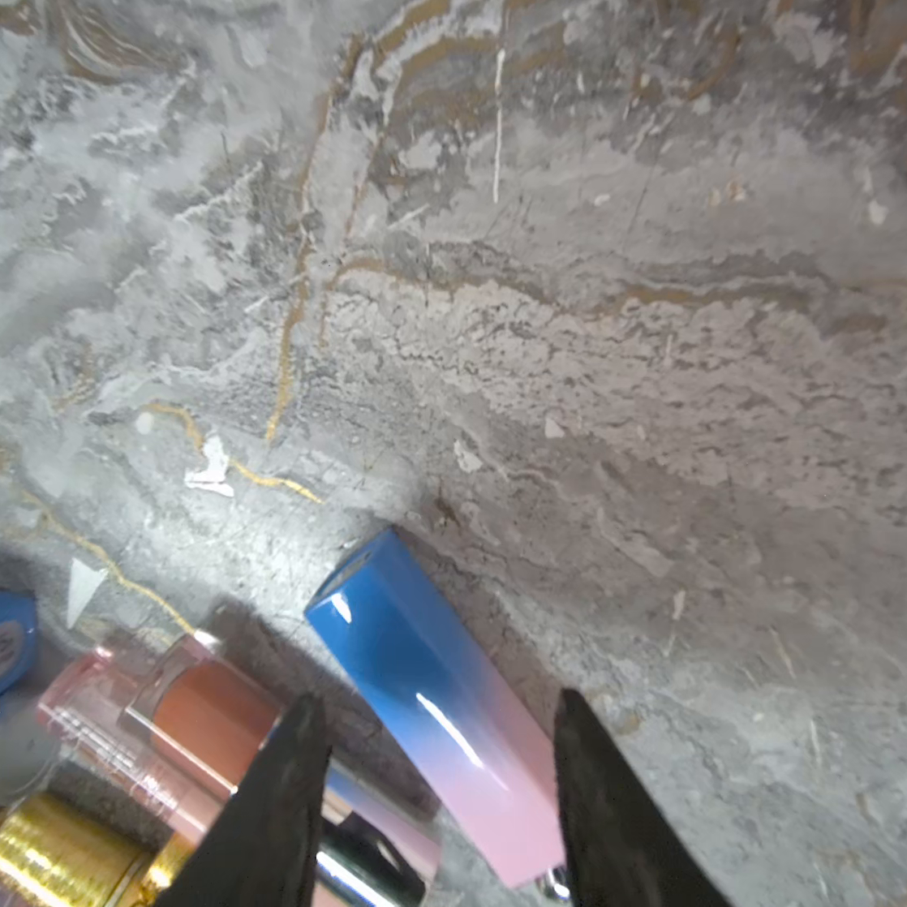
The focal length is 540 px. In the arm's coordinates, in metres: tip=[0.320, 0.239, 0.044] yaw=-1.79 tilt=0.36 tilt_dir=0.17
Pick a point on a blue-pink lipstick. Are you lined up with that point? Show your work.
Blue-pink lipstick: pixel (413, 659)
Where the gripper would land: (456, 676)
Gap right in the picture ~ -0.008 m
Gap up in the picture ~ 0.004 m
Picture right, in the arm's axes = (cos(yaw), sin(yaw)) = (cos(-1.79), sin(-1.79)) = (-0.217, -0.976)
Picture up, in the arm's axes = (-sin(yaw), cos(yaw)) = (0.976, -0.217)
Move = gap right * picture right + gap up * picture up = -0.008 * (-0.217, -0.976) + 0.004 * (0.976, -0.217) = (0.006, 0.007) m
Target = tip + move = (0.320, 0.239) + (0.006, 0.007) = (0.326, 0.246) m
Length of the move = sqrt(0.006**2 + 0.007**2) = 0.009 m
Lined up (within 0.02 m)? 0.009 < 0.02, so yes
